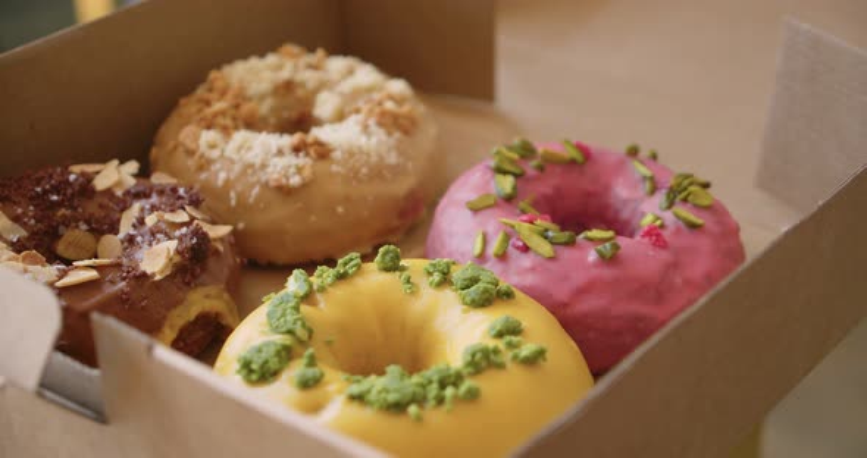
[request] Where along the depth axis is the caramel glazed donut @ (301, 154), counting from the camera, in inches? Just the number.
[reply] 19.9
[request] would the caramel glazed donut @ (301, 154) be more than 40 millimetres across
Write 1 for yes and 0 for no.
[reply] 1
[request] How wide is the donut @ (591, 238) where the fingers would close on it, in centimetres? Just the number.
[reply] 9.0
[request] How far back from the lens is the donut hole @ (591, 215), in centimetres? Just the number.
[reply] 49.8
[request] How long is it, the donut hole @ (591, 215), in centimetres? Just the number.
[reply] 3.4
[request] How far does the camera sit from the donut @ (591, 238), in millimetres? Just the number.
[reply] 458
